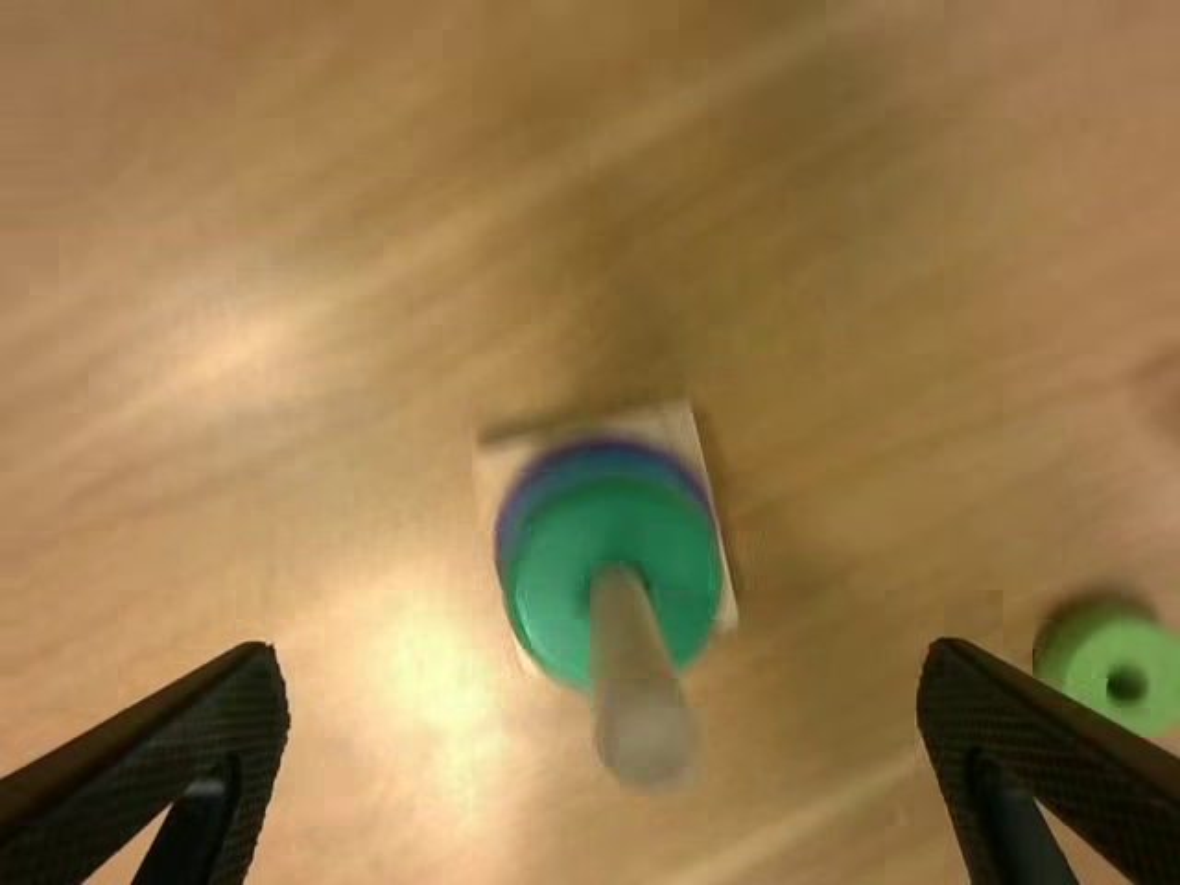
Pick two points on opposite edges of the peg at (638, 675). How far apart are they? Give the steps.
Actual size ≈ 1.4 cm
Opposite edges: (589, 694), (670, 664)
Apparent size = √((670 - 589)² + (694 - 664)²) = 86 px
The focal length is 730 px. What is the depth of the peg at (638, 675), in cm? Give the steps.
Distance from the camera = focal length · actual size / apparent size = 730 · 1.4 / 86 = 11.9 cm
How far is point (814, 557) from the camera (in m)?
0.287
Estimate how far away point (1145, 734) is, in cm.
27.4
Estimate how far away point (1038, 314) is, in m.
0.285
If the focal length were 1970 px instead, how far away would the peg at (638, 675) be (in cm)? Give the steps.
Distance from the camera = focal length · actual size / apparent size = 1970 · 1.4 / 86 = 32.1 cm
